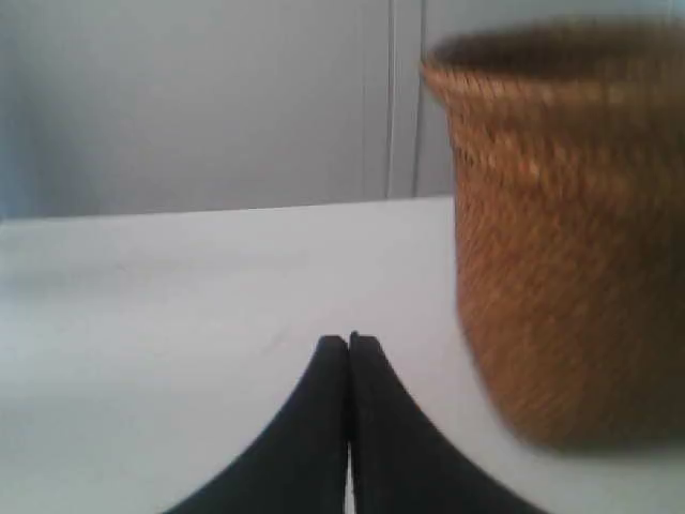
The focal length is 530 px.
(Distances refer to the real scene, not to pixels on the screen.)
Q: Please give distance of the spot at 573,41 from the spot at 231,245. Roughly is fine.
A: ~40 centimetres.
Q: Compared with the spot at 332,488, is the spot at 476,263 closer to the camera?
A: No.
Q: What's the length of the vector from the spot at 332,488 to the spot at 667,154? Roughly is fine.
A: ~23 centimetres.
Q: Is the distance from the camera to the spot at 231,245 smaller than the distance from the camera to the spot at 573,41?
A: No.
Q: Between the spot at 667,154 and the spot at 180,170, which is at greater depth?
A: The spot at 180,170.
